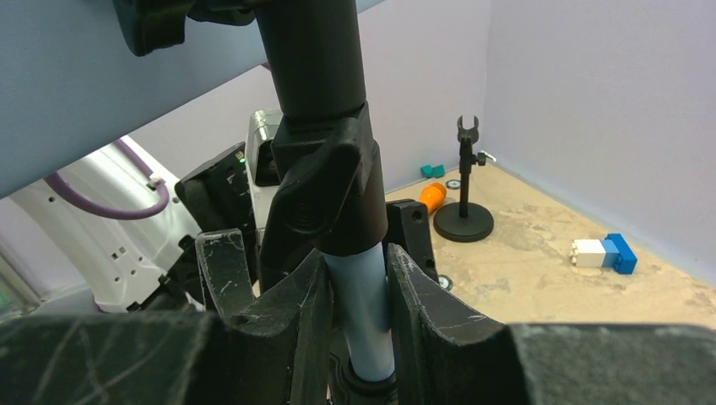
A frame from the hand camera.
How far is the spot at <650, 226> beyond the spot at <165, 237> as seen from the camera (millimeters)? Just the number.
311
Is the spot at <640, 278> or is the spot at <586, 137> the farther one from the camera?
spot at <586, 137>
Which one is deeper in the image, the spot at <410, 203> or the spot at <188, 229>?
spot at <188, 229>
